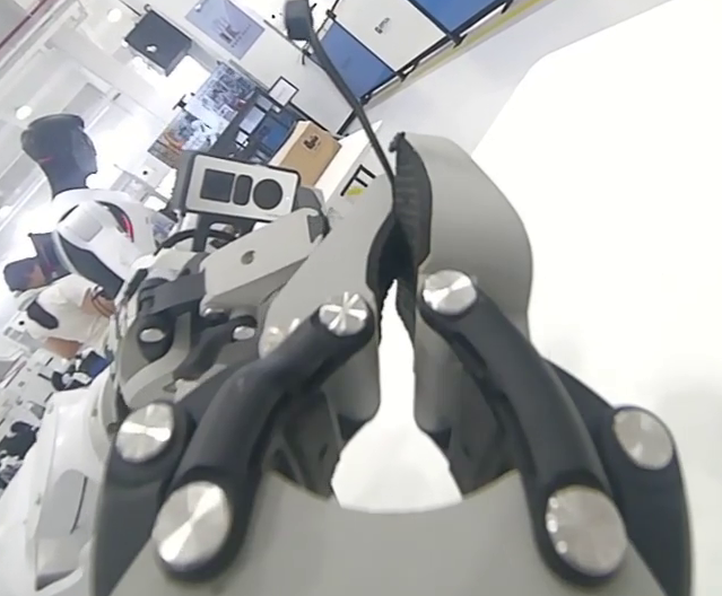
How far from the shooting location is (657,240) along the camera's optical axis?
1.032ft

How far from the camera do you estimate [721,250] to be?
0.886ft

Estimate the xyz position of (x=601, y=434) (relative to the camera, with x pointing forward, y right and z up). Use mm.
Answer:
(74, 34, -18)

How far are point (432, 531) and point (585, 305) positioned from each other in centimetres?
32.2

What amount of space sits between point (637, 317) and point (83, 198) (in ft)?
5.50

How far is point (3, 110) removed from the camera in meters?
5.50

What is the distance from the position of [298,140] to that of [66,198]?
30.11 inches

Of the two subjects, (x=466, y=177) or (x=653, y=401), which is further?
(x=653, y=401)

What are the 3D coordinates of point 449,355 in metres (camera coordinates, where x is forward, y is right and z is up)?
(0.088, 0.015, -0.008)

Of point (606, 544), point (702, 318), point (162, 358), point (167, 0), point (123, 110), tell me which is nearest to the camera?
point (606, 544)

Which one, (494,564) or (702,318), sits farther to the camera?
(702,318)

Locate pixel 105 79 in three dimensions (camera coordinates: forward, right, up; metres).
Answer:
(5.329, -2.683, 2.358)

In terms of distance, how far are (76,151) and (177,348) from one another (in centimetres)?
173.3

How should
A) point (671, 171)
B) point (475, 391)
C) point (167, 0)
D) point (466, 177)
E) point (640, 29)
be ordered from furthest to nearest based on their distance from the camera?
point (167, 0), point (640, 29), point (671, 171), point (466, 177), point (475, 391)

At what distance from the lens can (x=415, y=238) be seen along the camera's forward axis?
0.358ft

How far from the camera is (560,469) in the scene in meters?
0.07

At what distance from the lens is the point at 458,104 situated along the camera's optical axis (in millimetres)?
3079

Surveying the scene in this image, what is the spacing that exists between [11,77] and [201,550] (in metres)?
6.35

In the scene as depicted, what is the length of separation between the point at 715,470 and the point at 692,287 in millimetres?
97

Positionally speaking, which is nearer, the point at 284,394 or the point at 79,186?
the point at 284,394

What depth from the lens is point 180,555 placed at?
0.07 m

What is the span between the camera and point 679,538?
0.212 feet

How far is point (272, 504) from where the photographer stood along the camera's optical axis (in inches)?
2.86
